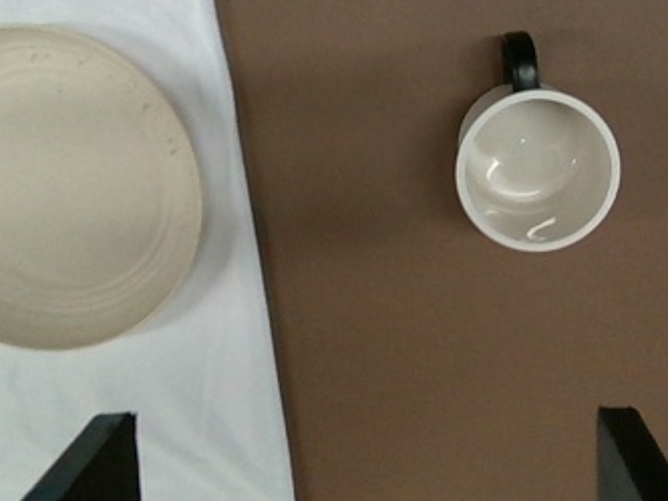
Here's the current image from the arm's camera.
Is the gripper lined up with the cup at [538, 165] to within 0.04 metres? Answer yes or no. No.
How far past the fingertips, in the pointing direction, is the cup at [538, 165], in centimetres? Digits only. 37.3
